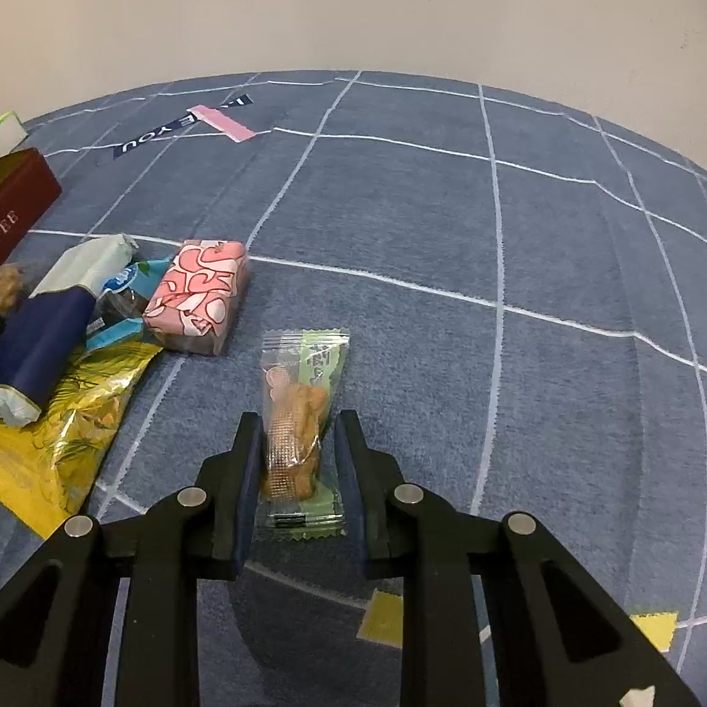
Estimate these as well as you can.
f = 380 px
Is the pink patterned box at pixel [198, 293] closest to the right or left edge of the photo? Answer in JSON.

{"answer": "left"}

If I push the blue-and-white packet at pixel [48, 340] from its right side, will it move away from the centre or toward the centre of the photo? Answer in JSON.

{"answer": "away from the centre"}

